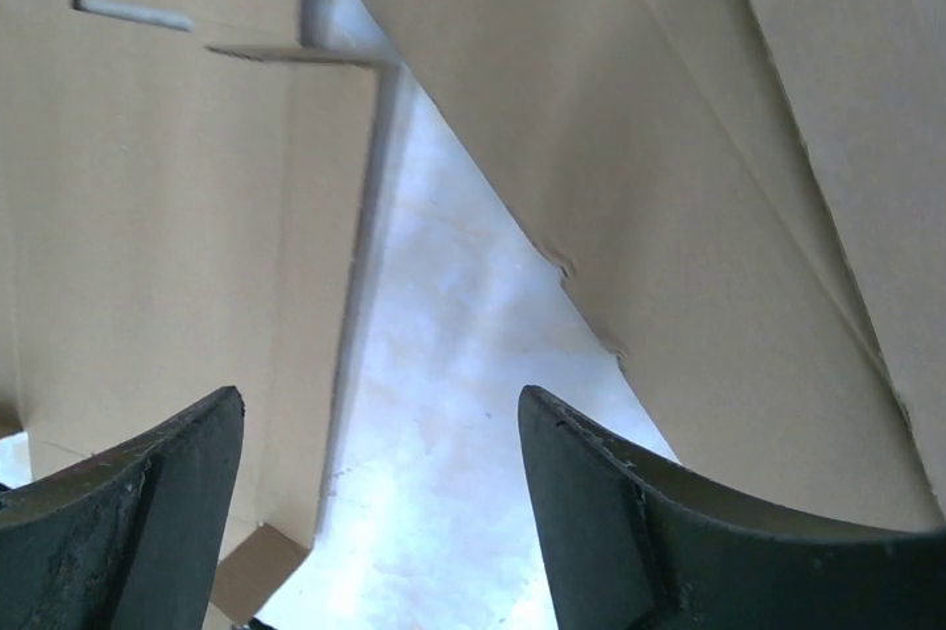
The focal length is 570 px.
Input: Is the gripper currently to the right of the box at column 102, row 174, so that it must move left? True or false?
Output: True.
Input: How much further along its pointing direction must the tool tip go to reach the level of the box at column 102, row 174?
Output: 4.1 inches in the pointing direction.
